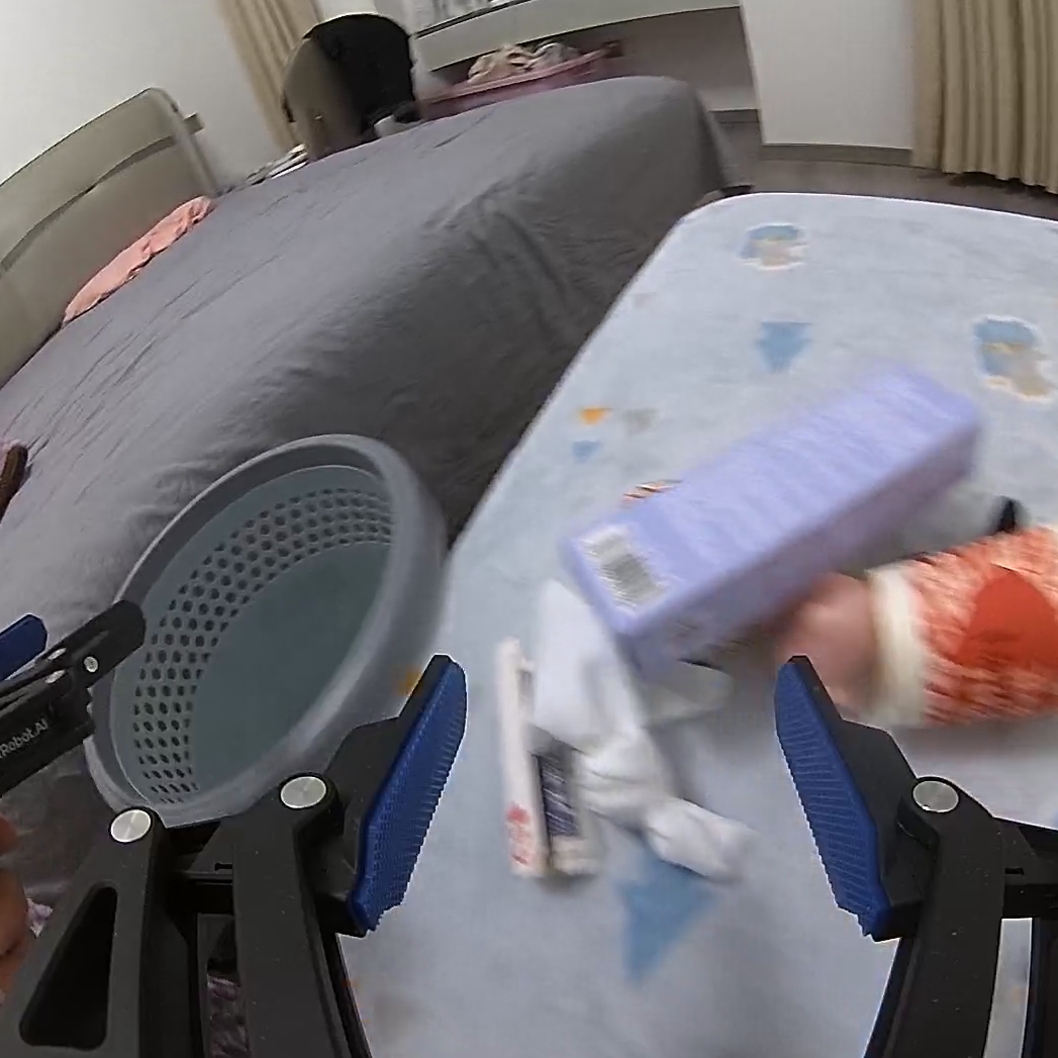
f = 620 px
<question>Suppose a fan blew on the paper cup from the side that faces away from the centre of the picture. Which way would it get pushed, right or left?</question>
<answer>left</answer>
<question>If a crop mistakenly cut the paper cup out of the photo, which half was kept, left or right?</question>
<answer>left</answer>
